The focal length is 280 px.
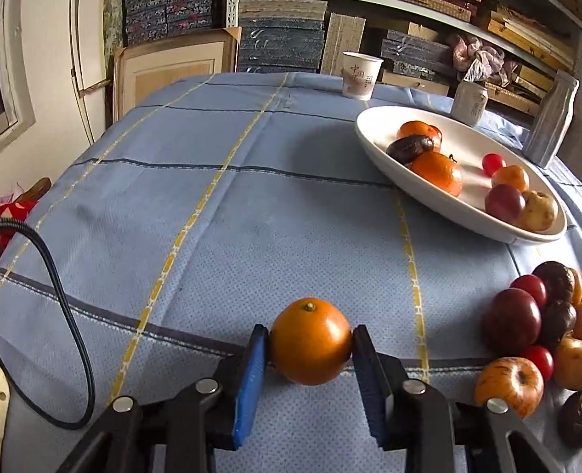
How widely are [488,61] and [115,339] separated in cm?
158.6

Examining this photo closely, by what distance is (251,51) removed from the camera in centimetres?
111.9

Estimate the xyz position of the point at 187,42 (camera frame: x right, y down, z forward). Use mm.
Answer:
(-479, -885, 999)

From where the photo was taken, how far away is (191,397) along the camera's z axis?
2.69 inches

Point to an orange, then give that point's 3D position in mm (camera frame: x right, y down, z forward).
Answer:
[311,348], at (8, 42, 100)

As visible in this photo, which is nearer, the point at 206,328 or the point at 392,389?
the point at 392,389

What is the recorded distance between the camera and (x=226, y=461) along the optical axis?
0.090 meters

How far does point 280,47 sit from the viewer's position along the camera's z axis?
1106mm

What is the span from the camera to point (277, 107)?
38.4 cm

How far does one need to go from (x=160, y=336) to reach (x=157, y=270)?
4.6cm

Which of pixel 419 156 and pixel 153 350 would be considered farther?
pixel 419 156

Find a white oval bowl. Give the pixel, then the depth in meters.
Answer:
[428, 182], 0.180 meters

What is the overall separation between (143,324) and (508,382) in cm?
19.2

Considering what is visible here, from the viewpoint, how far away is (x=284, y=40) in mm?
1080

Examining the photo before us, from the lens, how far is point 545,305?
125mm

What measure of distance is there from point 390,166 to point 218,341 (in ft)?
0.559

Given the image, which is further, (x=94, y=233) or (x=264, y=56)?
(x=264, y=56)

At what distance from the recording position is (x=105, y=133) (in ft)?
1.028

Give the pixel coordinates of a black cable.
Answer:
(65, 311)

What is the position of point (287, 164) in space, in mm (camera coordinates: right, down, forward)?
(-4, -68, 261)
